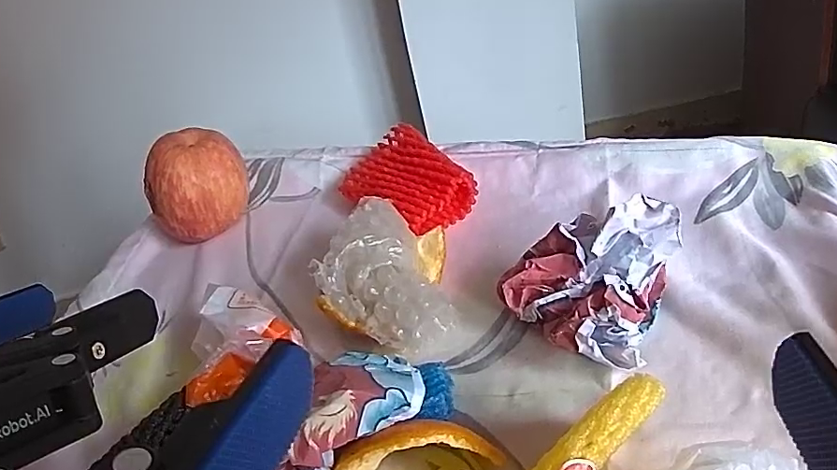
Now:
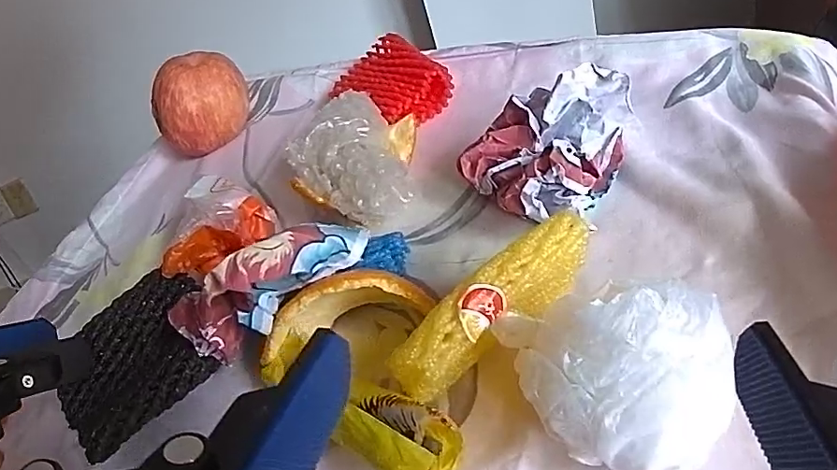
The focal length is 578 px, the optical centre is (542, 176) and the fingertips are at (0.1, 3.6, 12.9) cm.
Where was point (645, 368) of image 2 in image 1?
out of view
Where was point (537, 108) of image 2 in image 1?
[583, 238]
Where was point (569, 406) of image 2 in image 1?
out of view
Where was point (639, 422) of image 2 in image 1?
out of view
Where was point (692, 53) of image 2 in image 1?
[719, 164]
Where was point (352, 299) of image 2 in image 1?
[408, 446]
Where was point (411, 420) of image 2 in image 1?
out of view
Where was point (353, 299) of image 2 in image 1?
[410, 446]
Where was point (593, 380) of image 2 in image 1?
out of view
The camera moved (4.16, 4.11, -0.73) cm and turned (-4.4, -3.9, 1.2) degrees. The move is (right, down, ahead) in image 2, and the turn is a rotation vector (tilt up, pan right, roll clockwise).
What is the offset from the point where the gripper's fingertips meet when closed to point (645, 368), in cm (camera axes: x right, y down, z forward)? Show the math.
In image 1: out of view, so can't triangulate
Estimated depth ~ 15.0 cm
Right of the camera ~ 2.8 cm
Down from the camera ~ 5.2 cm
Offset = (right, down, depth) - fingertips = (2.8, 5.2, 15.0) - (0.1, 3.6, 12.9) = (2.7, 1.6, 2.1) cm
Is that point where the fingertips would close? no
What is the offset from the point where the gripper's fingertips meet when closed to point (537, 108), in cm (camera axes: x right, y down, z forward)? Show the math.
In image 1: (583, 238)
Lens distortion: small
Corrected for the turn = (583, 238) rotated by (4.4, 3.9, -1.2) degrees = (623, 192)
Shift in x = 623 - 537 = 86 px
Pixels from centre = 623 - 542 = 81 px
Depth = (focal length * move right - pixels from centre * move ahead) / shift = (578 * 4.16 - 81 * (-0.73)) / 86 = (2404.48 - (-59.13)) / 86 = 2463.61 / 86 = 28.6 cm
Right of the camera = (x - centre x) * depth / focal length = (537 - 542) * 28.6 / 578 = -0.2 cm
Down from the camera = (y - centre y) * depth / focal length = (108 - 176) * 28.6 / 578 = -3.4 cm
Offset = (right, down, depth) - fingertips = (-0.2, -3.4, 28.6) - (0.1, 3.6, 12.9) = (-0.3, -7.0, 15.7) cm
Is that point where the fingertips would close? no
